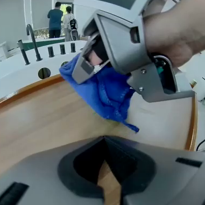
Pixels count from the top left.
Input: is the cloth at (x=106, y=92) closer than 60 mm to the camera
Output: no
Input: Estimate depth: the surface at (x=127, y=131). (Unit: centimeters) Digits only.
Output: 12.4
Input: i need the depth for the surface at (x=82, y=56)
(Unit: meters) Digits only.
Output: 0.107
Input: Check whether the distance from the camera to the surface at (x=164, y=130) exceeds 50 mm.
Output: yes
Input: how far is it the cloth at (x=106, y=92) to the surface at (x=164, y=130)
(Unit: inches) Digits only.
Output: 5.2
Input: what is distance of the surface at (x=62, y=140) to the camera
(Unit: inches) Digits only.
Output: 4.0
